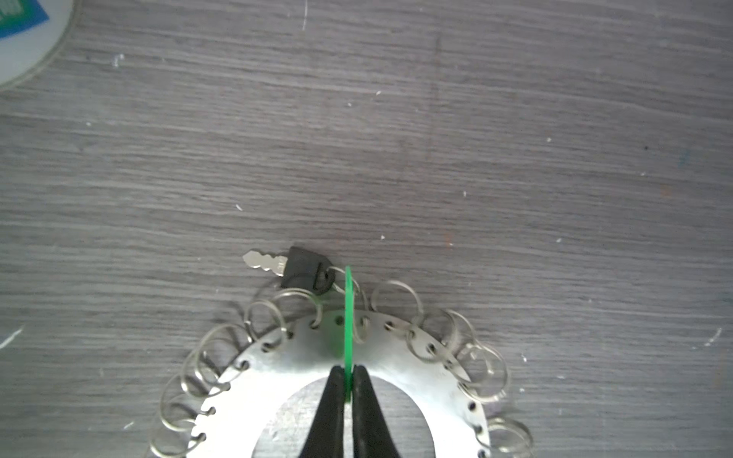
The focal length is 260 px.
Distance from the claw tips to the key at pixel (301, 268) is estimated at 0.047 m.
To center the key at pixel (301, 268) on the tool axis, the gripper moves 0.020 m left and 0.021 m up.
